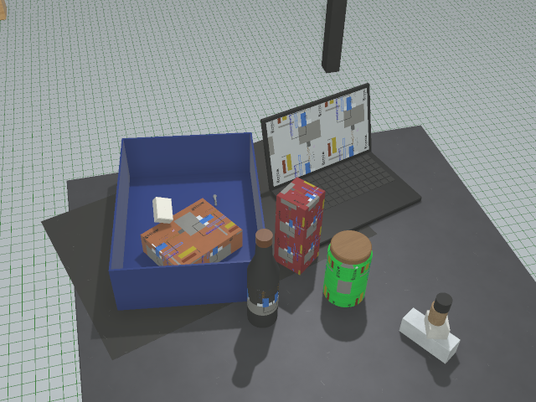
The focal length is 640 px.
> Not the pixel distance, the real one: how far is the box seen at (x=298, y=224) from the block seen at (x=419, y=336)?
0.31 metres.
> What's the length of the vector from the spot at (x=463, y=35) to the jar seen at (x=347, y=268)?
2.96 metres.
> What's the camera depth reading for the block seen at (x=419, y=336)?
1.22 metres.
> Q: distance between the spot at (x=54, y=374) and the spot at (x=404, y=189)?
1.31 metres.
